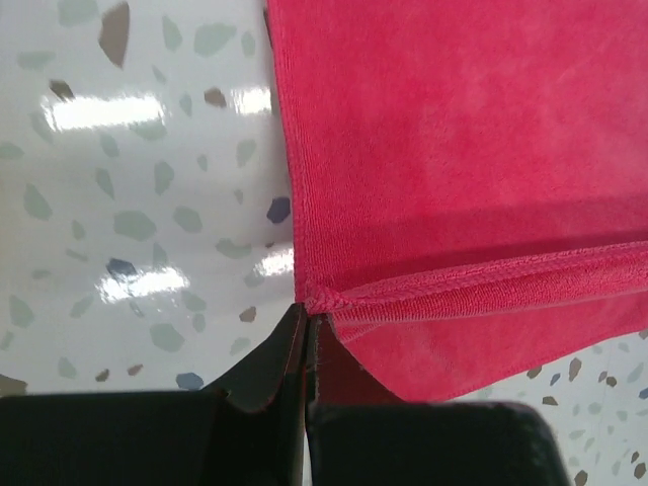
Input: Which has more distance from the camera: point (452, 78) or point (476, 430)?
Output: point (452, 78)
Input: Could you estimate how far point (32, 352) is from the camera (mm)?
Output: 205 millimeters
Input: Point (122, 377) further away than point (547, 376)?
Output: no
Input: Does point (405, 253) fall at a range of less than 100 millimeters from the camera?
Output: no
